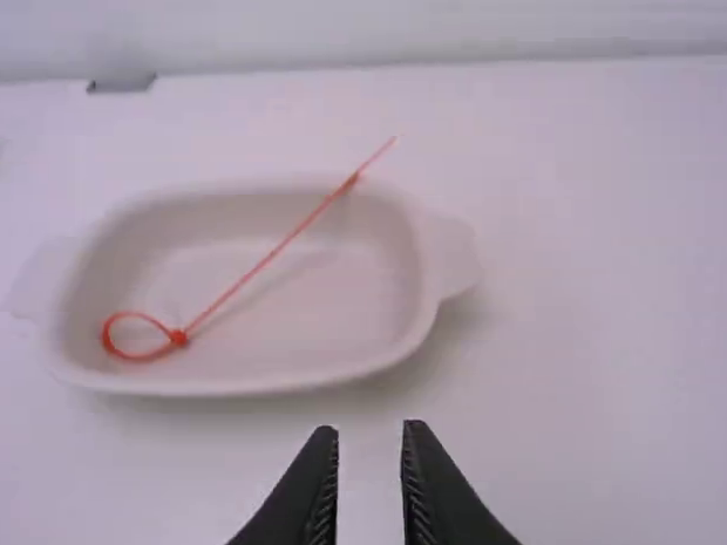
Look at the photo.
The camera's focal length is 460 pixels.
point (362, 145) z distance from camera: 38.7 cm.
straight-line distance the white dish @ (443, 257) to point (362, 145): 17.9 cm.
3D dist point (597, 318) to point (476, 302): 6.8 cm.
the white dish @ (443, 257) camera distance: 24.3 cm.
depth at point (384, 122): 41.1 cm.
